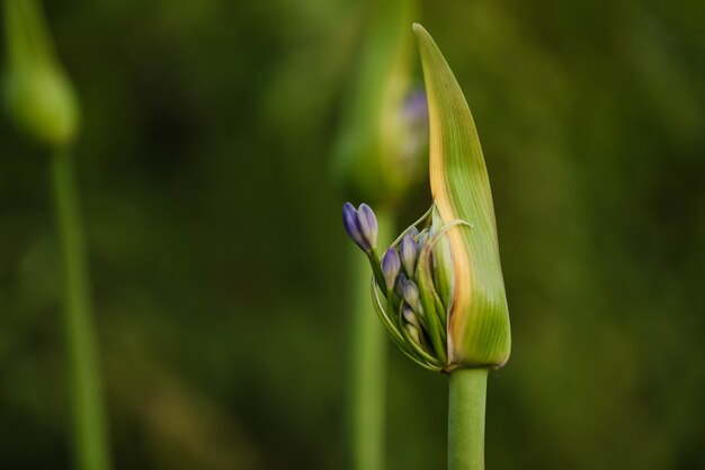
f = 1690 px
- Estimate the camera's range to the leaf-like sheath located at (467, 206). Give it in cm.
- 34.2 cm
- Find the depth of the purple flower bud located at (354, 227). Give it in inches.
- 13.6 in
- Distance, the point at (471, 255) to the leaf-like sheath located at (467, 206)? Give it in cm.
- 1.0 cm
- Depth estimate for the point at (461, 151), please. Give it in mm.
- 342 mm
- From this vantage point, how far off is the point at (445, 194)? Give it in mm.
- 342 mm
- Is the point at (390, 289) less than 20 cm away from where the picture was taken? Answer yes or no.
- No
